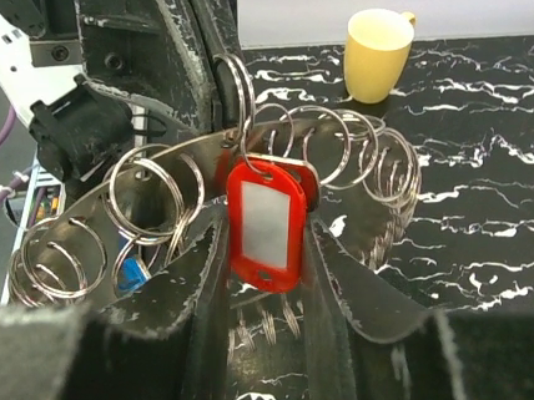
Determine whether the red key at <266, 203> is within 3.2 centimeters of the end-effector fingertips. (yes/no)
yes
